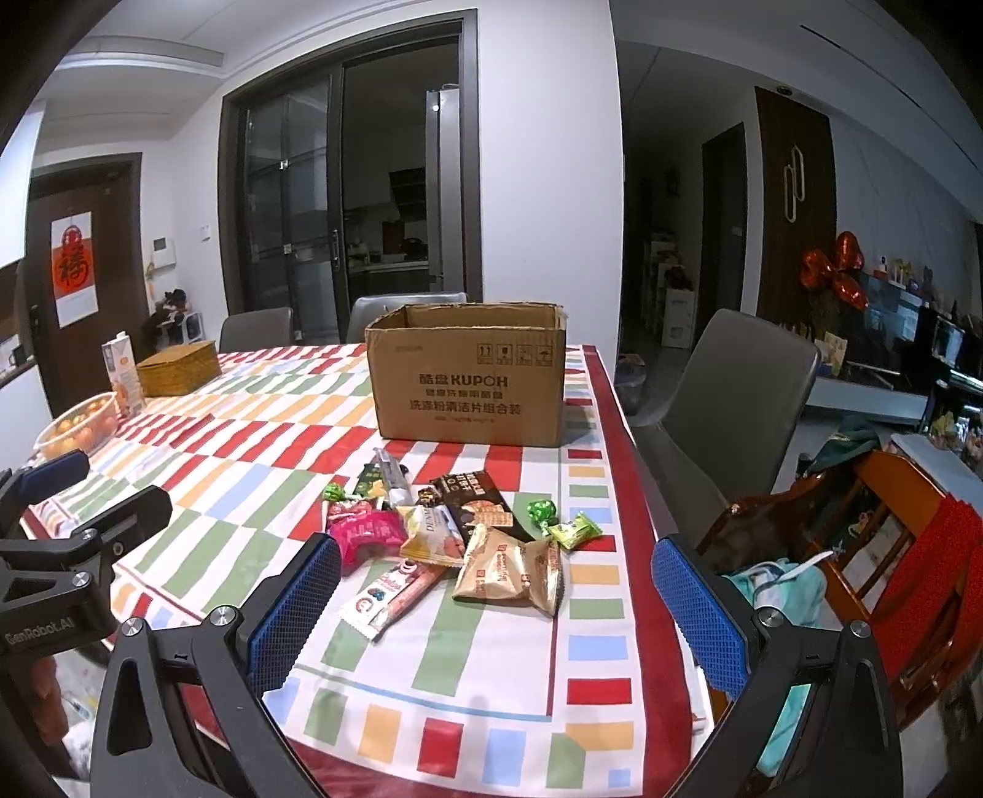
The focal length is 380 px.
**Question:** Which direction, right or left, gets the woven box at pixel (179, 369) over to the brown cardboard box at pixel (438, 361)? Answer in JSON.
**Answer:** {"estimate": "right"}

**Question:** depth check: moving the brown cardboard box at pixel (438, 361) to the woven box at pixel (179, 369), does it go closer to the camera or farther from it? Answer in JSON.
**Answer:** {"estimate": "farther"}

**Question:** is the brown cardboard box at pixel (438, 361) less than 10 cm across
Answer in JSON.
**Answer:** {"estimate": false}

